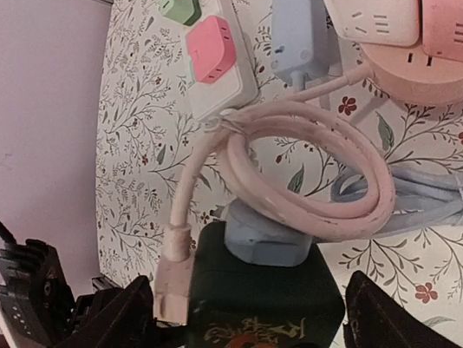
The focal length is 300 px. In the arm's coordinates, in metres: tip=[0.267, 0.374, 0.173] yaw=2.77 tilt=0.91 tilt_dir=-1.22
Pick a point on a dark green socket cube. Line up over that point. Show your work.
Dark green socket cube: pixel (245, 305)
Spot straight below the gripper: (249, 291)
Offset right in the image ≈ 0.009 m
Offset up in the image ≈ 0.000 m
Image right, in the arm's axes = (cos(yaw), sin(yaw)) = (cos(2.77), sin(2.77)) = (-0.932, 0.363)
Image up, in the arm's axes = (-sin(yaw), cos(yaw)) = (-0.363, -0.932)
Move = offset right × image right + offset up × image up = 0.009 × (-0.932, 0.363) + 0.000 × (-0.363, -0.932) = (-0.008, 0.003) m
Target = tip + move = (0.267, 0.374) + (-0.008, 0.003) = (0.259, 0.377) m
Length of the move = √((-0.008)² + 0.003²) = 0.009 m
Lined up already (within 0.02 m)? 0.009 < 0.02, so yes
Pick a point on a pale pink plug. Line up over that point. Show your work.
Pale pink plug: pixel (211, 46)
Spot straight below the gripper: (249, 291)
Offset right in the image ≈ -0.132 m
Offset up in the image ≈ 0.184 m
Image right, in the arm's axes = (cos(yaw), sin(yaw)) = (cos(2.77), sin(2.77)) = (-0.932, 0.363)
Image up, in the arm's axes = (-sin(yaw), cos(yaw)) = (-0.363, -0.932)
Move = offset right × image right + offset up × image up = -0.132 × (-0.932, 0.363) + 0.184 × (-0.363, -0.932) = (0.056, -0.219) m
Target = tip + move = (0.267, 0.374) + (0.056, -0.219) = (0.323, 0.155) m
Length of the move = √(0.056² + (-0.219)²) = 0.226 m
Lined up already (within 0.02 m)? 0.226 ≥ 0.02, so no
